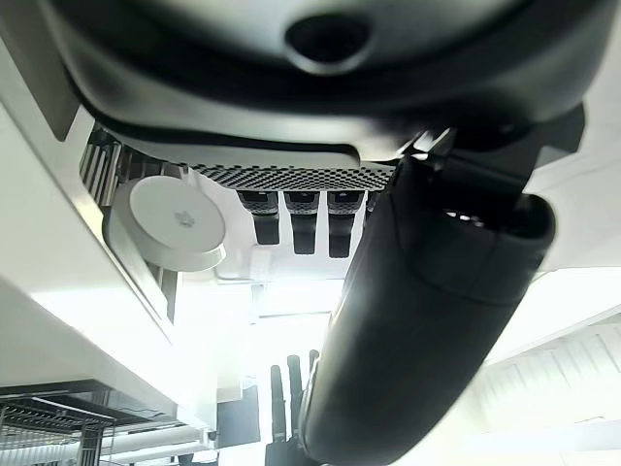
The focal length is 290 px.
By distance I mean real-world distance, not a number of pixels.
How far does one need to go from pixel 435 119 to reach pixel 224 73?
0.04m

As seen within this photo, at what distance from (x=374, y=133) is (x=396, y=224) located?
0.02 m

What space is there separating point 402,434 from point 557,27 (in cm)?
10.2

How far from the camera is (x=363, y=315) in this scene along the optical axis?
0.262 feet

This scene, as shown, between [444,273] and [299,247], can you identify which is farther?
[299,247]

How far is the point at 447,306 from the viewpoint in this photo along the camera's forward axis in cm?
7.3

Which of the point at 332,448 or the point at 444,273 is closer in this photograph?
the point at 444,273

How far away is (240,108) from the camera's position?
0.06 meters

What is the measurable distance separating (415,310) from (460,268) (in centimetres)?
1.5

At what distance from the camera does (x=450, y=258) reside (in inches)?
2.67

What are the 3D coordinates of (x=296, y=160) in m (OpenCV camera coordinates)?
(-0.007, -0.022, 0.076)

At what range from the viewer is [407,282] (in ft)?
0.24

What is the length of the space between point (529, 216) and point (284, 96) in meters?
0.06

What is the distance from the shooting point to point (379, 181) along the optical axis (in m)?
0.10

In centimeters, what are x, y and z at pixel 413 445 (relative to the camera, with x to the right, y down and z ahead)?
(2.7, 6.2, 9.1)

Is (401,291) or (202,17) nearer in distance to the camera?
(202,17)

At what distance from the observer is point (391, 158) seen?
76 millimetres

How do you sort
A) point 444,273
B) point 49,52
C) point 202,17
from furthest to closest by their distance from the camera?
point 49,52, point 444,273, point 202,17

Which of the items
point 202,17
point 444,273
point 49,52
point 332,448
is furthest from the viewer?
point 49,52

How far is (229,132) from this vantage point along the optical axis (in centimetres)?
6.5

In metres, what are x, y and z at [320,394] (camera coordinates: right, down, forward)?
(-0.001, 0.048, 0.094)

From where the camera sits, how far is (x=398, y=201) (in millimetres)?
73

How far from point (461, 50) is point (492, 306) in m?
0.06
